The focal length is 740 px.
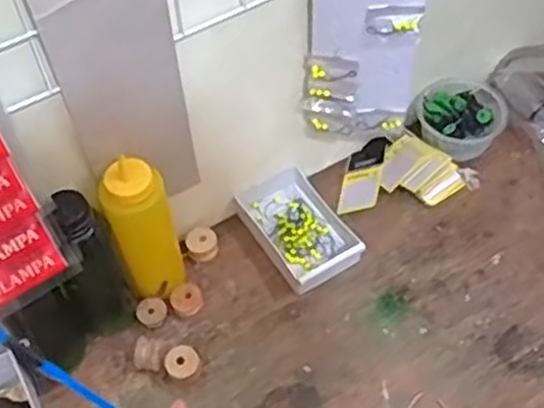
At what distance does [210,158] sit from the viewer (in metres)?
0.786

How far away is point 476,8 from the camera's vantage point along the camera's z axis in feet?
2.675

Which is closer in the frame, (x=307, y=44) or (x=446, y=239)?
(x=307, y=44)

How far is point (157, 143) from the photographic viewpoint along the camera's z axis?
2.242 ft

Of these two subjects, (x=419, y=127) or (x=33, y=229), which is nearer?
(x=33, y=229)

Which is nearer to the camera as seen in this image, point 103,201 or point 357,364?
point 103,201

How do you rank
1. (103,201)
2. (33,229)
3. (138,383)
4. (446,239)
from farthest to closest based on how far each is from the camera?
(446,239)
(138,383)
(103,201)
(33,229)

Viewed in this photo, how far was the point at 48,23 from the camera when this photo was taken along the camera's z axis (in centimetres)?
51.7

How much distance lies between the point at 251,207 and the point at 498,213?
278 mm

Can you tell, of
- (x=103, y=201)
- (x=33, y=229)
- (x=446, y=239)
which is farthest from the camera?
(x=446, y=239)

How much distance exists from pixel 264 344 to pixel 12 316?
25.2 centimetres

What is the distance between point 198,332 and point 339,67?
0.995 feet

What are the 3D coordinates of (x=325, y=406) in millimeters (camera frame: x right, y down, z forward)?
(53, 198, 716)

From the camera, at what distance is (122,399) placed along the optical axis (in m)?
0.725

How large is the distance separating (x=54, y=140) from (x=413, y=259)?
0.400 m

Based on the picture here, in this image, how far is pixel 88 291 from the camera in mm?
704

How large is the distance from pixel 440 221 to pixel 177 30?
38.4 cm

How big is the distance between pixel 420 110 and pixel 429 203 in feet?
0.375

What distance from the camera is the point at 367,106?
2.437ft

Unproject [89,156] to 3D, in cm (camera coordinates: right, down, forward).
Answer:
(-16.2, -4.2, 65.5)

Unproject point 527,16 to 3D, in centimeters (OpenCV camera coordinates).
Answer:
(29.6, -21.7, 86.1)

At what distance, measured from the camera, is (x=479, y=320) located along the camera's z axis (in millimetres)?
758

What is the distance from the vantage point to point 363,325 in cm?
76.1
